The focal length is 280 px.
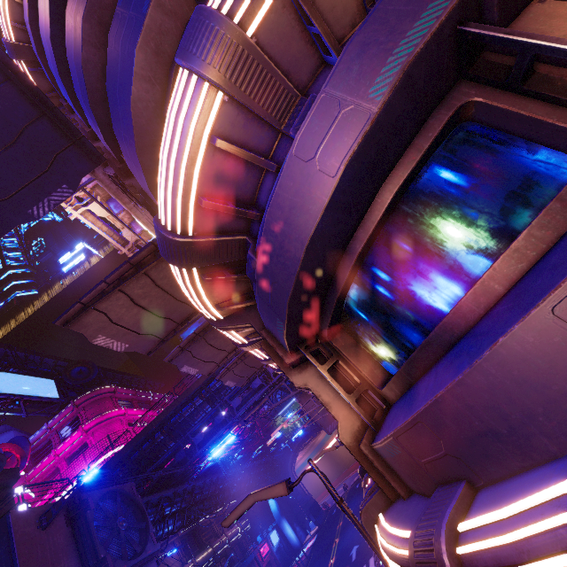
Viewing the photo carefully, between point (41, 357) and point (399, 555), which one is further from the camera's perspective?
point (41, 357)

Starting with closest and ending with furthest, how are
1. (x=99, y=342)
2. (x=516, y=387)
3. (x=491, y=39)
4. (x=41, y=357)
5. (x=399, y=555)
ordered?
(x=516, y=387), (x=491, y=39), (x=399, y=555), (x=99, y=342), (x=41, y=357)

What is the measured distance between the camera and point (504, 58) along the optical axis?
7.73 ft

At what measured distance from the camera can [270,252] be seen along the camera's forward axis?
10.9 feet

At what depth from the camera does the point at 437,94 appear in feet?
8.07

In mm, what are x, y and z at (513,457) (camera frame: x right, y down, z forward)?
(1589, 1204, 1960)

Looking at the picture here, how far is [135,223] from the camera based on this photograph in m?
14.0

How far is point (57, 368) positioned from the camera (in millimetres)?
50781

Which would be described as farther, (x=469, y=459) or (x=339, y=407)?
(x=339, y=407)

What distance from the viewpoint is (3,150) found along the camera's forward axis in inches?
286

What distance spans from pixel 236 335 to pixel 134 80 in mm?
5235

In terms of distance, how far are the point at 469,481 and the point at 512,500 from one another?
53 centimetres

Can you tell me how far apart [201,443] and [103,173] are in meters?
27.2

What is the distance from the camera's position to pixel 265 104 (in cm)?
321

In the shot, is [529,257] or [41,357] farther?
[41,357]

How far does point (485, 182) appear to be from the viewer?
245 centimetres

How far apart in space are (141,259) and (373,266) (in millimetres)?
7267

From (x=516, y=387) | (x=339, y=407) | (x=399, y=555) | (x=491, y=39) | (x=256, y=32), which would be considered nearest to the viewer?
(x=516, y=387)

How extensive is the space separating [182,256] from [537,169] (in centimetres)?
397

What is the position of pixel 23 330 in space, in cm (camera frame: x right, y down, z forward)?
(-6759, 1209, 7369)

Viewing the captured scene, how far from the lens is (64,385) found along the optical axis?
163 feet

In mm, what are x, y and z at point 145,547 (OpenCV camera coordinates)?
(-7710, 14752, 15867)

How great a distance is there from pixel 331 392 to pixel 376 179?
3344 millimetres
